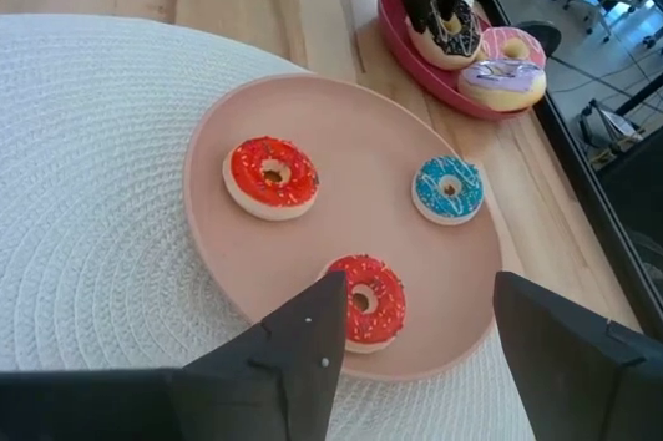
Swinging the camera left or right would put the salmon plate @ column 217, row 117 closer to the centre of view. Which is it?
left
Left or right: which direction should I push the blue donut @ column 448, row 189 to widen its gap from the photo's centre line?
right
Which way should the camera pan to bring the salmon plate @ column 217, row 117 to the middle of the frame: right or left?
left
